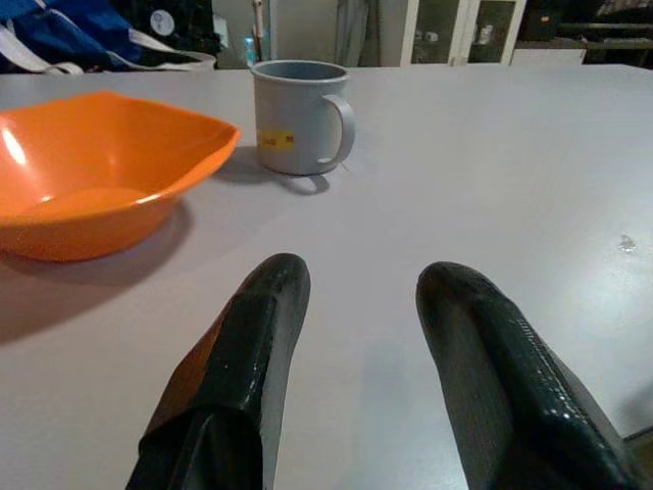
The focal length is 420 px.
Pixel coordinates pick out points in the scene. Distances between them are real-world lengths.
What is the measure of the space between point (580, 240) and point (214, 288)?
24.6cm

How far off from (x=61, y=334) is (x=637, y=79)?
1.044 m

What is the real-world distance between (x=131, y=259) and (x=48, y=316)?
0.055m

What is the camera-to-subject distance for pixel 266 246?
0.269 meters

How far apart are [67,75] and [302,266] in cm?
71.7

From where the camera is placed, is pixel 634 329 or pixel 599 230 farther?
pixel 599 230

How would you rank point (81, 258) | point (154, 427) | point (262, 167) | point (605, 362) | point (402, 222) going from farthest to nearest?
point (262, 167), point (402, 222), point (81, 258), point (605, 362), point (154, 427)

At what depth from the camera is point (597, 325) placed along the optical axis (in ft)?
0.719

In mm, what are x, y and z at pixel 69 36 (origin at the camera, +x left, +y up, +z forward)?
(456, 370, 733)

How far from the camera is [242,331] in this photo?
0.226ft

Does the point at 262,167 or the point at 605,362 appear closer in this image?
the point at 605,362

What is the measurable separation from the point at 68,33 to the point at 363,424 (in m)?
0.860

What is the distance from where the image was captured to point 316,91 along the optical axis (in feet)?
1.049

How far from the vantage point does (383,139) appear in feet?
1.457

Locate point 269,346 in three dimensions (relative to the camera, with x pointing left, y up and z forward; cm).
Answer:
(0.9, -1.6, 6.7)

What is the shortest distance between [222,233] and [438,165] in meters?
0.215

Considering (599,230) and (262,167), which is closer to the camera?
(599,230)

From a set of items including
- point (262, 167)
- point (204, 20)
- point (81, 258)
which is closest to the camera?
point (81, 258)

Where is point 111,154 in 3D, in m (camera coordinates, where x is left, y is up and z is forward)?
(0.165, 0.069, 0.316)

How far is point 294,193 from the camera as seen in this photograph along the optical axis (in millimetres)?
333

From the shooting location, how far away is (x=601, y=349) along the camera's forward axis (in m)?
0.205

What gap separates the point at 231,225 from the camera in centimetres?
28.9

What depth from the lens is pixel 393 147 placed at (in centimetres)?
42.4
